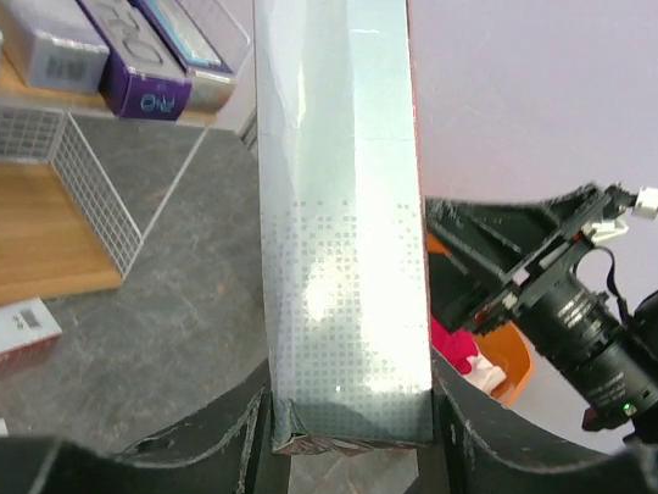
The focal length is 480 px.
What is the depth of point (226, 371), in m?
0.577
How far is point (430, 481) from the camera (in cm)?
10.5
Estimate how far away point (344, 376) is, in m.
0.105
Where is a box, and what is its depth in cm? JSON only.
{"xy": [9, 338], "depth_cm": 38.8}
